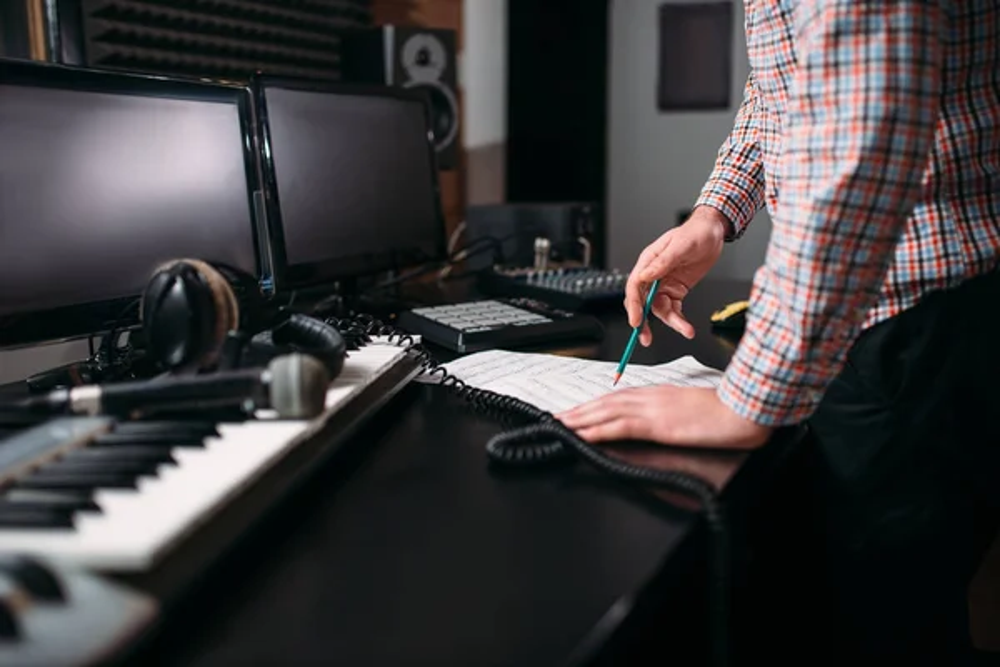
If you measured from the camera, would the computer monitor @ [347, 180] or the sheet music @ [569, 377] be closer? Answer: the sheet music
Of the spot at [12, 139] and the spot at [390, 179], which one is farther from the camera? Answer: the spot at [390, 179]
Find which of the spot at [924, 521] and the spot at [360, 242] lies farther from the camera. Answer: the spot at [360, 242]
Estimate the distance that separates the computer monitor @ [347, 180] and the sheet music @ [569, 377]. Report lengths in centimetres. Answer: 59cm
